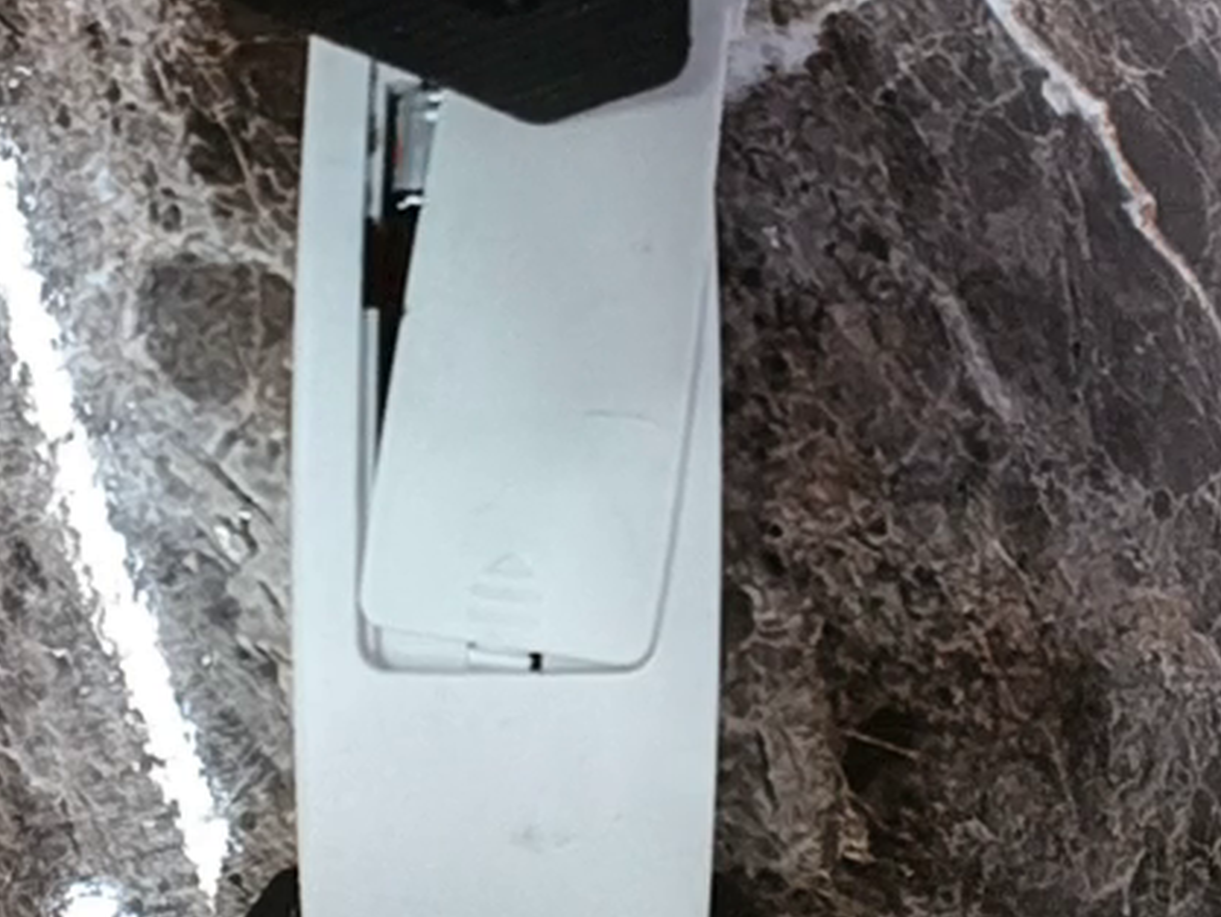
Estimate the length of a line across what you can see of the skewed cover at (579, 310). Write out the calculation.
Real size ≈ 2.5 cm
Edge pixels: (408, 282), (705, 331)
Apparent size = √((705 − 408)² + (331 − 282)²) = 301 px
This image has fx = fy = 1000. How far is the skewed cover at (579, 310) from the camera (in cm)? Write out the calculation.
Distance = focal length × real size ÷ apparent size = 1000 × 2.5 ÷ 301 = 8.3 cm
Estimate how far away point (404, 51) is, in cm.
6.7
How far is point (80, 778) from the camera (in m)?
0.097
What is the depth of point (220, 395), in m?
0.100
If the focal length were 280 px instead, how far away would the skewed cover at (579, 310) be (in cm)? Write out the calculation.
Distance = focal length × real size ÷ apparent size = 280 × 2.5 ÷ 301 = 2.3 cm
